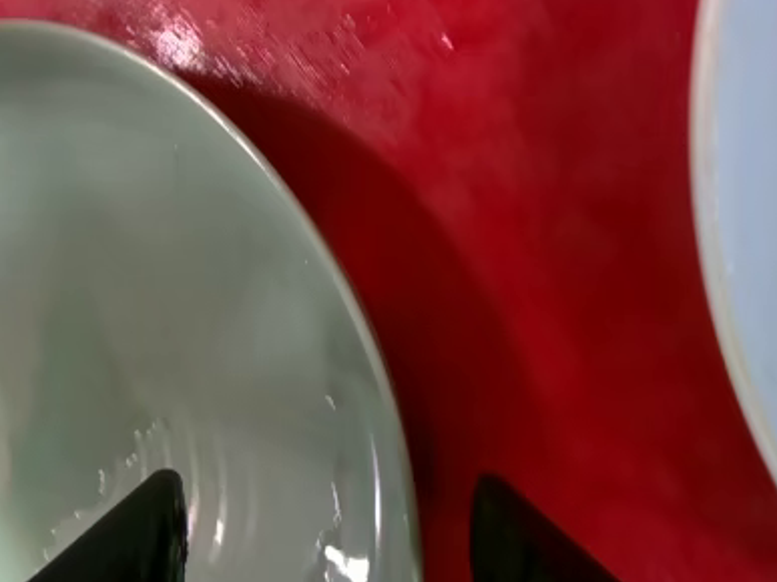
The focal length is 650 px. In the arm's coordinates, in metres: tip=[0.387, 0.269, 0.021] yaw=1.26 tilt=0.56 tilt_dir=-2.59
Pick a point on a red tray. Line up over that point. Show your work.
Red tray: pixel (438, 45)
Going straight down, the gripper lands at: (377, 455)
Gap right in the image ≈ 0.008 m
Gap up in the image ≈ 0.071 m
Image right, in the arm's axes = (cos(yaw), sin(yaw)) = (cos(1.26), sin(1.26)) = (0.306, 0.952)
Image up, in the arm's axes = (-sin(yaw), cos(yaw)) = (-0.952, 0.306)
Move = gap right × image right + gap up × image up = 0.008 × (0.306, 0.952) + 0.071 × (-0.952, 0.306) = (-0.065, 0.029) m
New position = tip + move = (0.387, 0.269) + (-0.065, 0.029) = (0.322, 0.298) m
Length of the move = √((-0.065)² + 0.029²) = 0.071 m
Already lined up (within 0.02 m)? 0.071 ≥ 0.02, so no
